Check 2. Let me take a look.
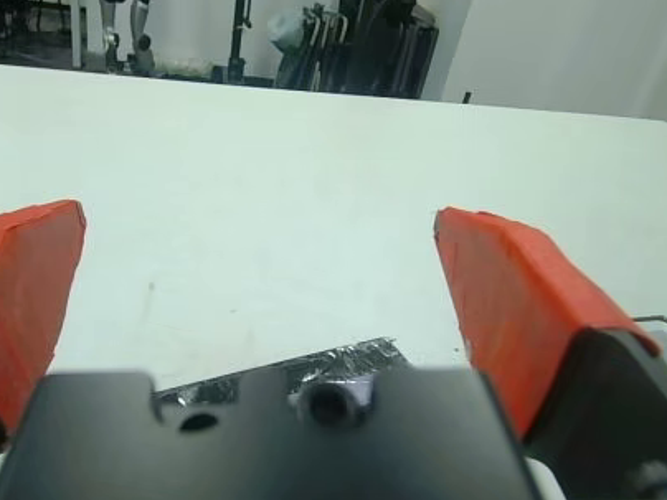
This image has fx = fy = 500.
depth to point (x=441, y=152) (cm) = 55.8
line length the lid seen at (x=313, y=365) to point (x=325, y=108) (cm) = 47.0
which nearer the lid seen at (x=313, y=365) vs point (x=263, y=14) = lid seen at (x=313, y=365)
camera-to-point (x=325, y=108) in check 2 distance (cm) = 61.7
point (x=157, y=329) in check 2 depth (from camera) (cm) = 21.8
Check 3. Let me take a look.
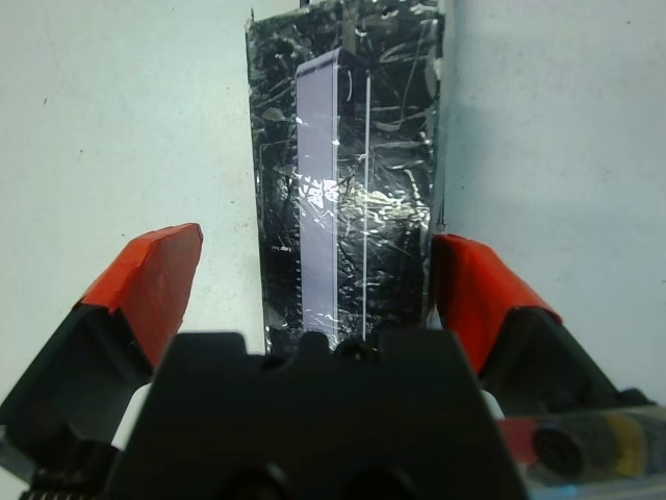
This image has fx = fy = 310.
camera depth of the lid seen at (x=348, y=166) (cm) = 10.6
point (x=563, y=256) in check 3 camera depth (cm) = 13.3
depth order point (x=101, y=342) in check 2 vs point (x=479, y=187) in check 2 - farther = point (x=479, y=187) in check 2
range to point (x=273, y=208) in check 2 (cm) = 35.2
